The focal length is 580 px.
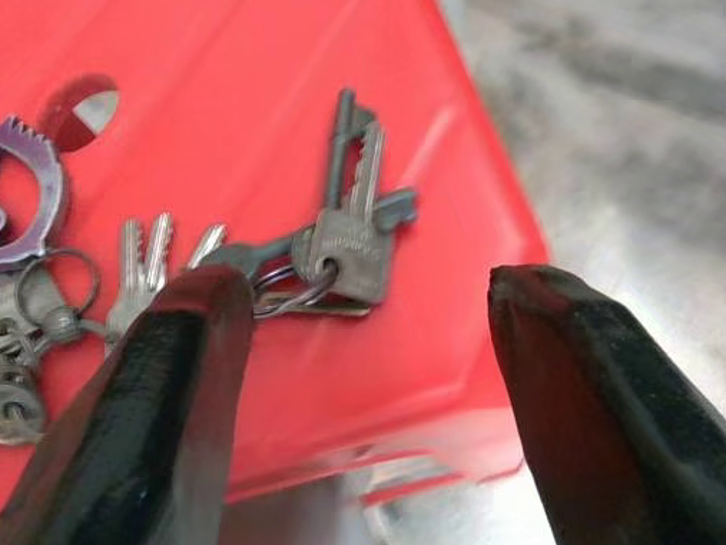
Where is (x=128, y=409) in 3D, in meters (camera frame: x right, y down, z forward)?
(-0.024, 0.014, 0.059)

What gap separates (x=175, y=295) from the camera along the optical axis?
0.077 m

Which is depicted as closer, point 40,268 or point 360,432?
point 360,432

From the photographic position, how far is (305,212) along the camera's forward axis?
154mm

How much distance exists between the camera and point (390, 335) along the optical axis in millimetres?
138

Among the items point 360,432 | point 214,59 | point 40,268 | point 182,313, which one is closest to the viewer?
point 182,313

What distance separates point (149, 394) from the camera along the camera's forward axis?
0.060 metres

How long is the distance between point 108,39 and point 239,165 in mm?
80

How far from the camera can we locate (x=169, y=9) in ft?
0.644

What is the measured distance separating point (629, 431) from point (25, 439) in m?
0.137

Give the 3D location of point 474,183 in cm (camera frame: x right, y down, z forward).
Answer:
(2.9, -2.3, 14.9)

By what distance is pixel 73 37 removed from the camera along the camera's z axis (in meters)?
0.201

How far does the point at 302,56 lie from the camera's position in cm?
17.7

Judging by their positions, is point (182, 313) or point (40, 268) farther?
point (40, 268)

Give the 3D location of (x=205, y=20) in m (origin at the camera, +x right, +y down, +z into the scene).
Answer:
(-0.053, -0.085, 0.191)

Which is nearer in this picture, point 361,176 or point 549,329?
point 549,329

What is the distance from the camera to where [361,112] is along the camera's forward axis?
15.9 centimetres

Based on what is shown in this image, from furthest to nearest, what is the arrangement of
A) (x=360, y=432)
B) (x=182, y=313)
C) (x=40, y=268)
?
(x=40, y=268) > (x=360, y=432) > (x=182, y=313)

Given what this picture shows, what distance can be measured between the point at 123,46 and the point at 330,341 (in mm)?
132

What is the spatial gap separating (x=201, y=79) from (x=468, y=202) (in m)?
0.096

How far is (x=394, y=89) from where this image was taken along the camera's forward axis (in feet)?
0.541

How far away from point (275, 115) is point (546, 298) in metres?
0.117

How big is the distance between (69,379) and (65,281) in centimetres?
2.9
